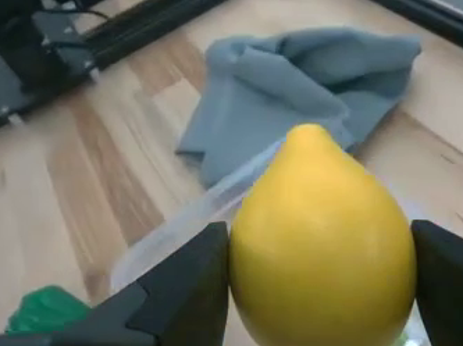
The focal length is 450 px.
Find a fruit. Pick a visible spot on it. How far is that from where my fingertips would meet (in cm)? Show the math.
Where the fingertips would meet: pixel (321, 238), depth ≈ 10.9 cm
Fruit: pixel (323, 267), depth ≈ 8.8 cm
Ahead = object depth − fingertip depth = 8.8 − 10.9 = -2.1 cm
Right of the fingertips ≈ -0.2 cm
Down from the fingertips ≈ 0.2 cm
Total distance = √(ahead² + right² + down²) = √((-2.1)² + (-0.2)² + 0.2²) = 2.1 cm
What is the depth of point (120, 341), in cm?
5.4
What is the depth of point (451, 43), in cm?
44.4
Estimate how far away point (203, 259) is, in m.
0.08
